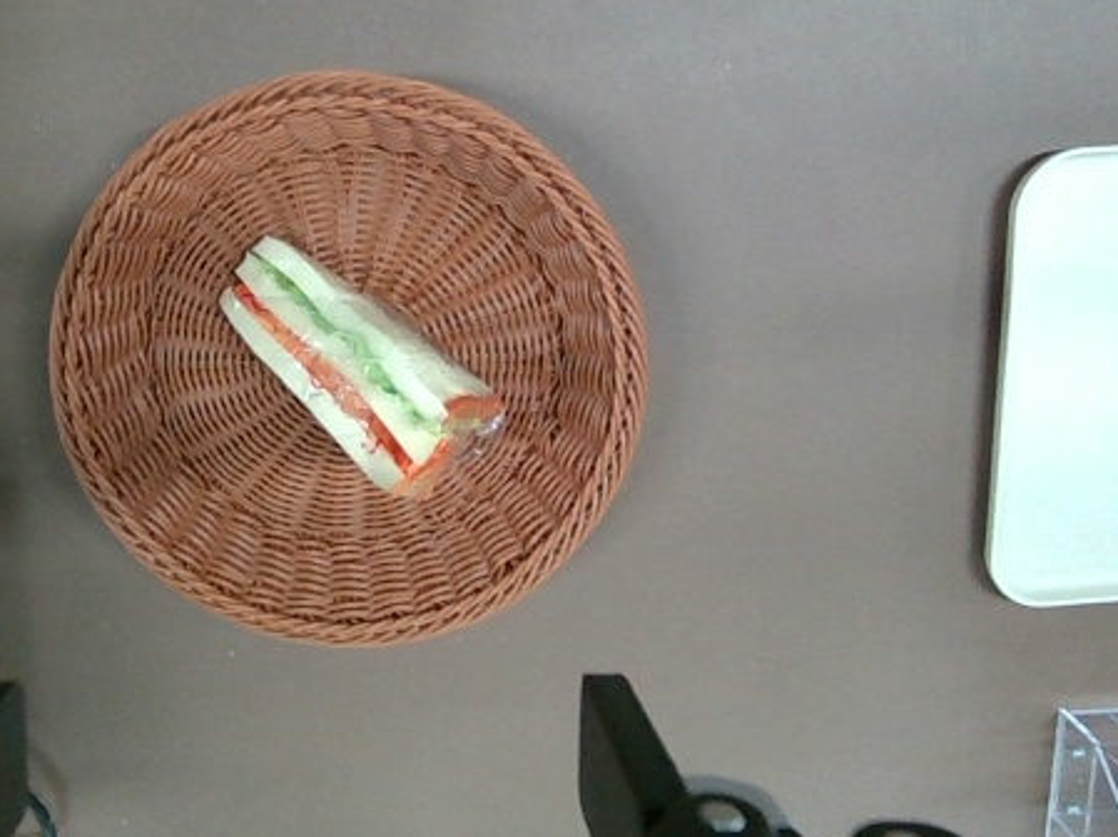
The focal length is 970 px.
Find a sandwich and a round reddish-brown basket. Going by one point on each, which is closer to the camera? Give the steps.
Sandwich: pixel (362, 364), depth: about 44.6 cm
Round reddish-brown basket: pixel (135, 369), depth: about 50.5 cm
Depths: 44.6 < 50.5
Closer: sandwich
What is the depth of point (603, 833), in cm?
13.0
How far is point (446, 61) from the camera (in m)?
0.495
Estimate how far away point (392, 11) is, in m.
0.490
